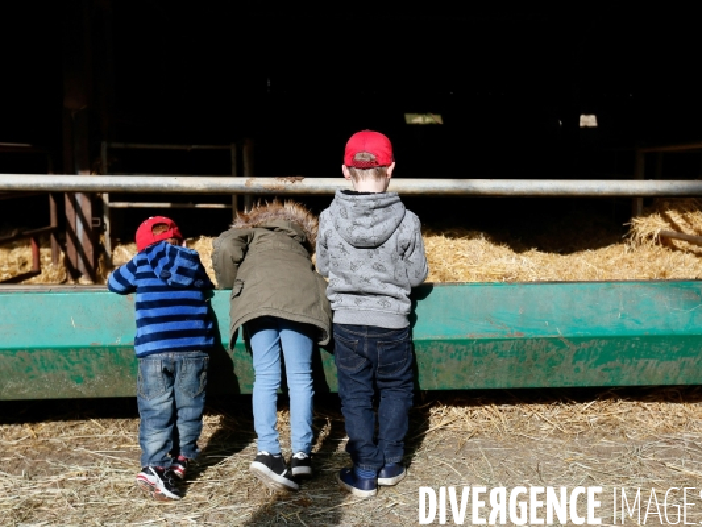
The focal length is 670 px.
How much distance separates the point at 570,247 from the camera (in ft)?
21.7

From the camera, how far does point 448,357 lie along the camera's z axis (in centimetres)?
283

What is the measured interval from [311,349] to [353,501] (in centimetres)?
60

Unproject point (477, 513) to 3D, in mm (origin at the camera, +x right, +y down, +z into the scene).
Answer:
(467, 922, 2482)

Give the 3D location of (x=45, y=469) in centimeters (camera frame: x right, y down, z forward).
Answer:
(-125, 85, 280)

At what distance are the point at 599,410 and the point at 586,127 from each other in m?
7.22

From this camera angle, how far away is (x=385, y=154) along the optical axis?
2.55m

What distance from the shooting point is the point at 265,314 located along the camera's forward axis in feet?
8.29

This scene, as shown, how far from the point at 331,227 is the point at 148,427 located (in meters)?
1.03

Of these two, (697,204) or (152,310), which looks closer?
(152,310)

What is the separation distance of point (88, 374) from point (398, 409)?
126cm

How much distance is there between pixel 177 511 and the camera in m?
2.45

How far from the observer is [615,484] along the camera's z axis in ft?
8.69

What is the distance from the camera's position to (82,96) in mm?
6186

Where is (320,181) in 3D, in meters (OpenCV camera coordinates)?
(-0.13, -0.34, 2.81)

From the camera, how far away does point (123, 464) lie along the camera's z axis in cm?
281

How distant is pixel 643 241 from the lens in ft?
18.6

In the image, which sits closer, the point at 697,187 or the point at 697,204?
the point at 697,187

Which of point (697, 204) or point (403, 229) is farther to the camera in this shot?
point (697, 204)

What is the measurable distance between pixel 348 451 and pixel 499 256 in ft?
9.95

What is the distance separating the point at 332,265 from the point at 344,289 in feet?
0.38
